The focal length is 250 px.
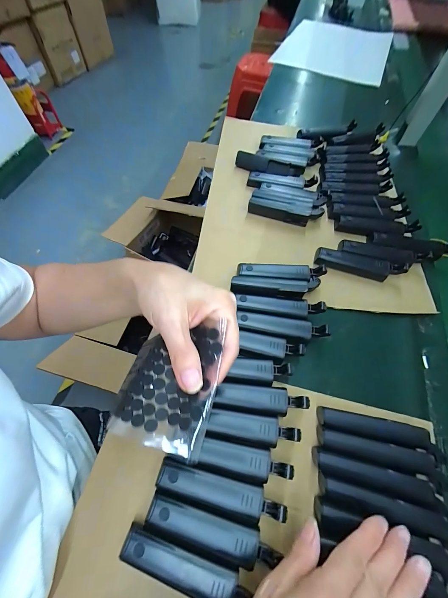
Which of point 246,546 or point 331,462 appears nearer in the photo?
point 246,546

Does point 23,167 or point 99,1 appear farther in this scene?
point 99,1

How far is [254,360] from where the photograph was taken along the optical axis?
13.27 inches

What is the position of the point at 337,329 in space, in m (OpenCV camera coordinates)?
(0.172, 0.046, 0.382)

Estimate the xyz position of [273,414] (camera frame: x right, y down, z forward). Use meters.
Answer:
(0.060, 0.139, 0.305)

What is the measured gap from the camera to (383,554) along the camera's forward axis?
0.662 ft

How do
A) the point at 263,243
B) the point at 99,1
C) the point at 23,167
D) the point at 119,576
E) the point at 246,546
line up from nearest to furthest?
1. the point at 246,546
2. the point at 119,576
3. the point at 263,243
4. the point at 23,167
5. the point at 99,1

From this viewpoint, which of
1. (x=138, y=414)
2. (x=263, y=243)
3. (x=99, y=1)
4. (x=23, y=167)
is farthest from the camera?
(x=99, y=1)

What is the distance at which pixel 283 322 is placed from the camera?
1.209 ft

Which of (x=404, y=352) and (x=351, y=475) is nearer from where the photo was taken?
(x=351, y=475)

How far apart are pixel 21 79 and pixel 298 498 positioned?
2207 mm

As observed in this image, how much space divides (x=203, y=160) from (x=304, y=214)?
81.6 cm

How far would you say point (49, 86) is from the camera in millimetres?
1886

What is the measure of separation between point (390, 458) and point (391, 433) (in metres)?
0.025

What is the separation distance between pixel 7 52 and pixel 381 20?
1.837 meters

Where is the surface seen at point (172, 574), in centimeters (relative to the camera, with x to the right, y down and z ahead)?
(-4.9, 25.7, 23.6)

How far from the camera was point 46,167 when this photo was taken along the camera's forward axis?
147.4 cm

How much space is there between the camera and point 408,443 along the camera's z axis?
27.9cm

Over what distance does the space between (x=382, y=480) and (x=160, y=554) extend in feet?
0.768

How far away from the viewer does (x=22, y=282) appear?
0.869ft

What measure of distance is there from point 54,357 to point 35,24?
2.306 metres

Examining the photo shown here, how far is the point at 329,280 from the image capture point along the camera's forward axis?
0.406 m

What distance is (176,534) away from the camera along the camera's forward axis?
0.821ft
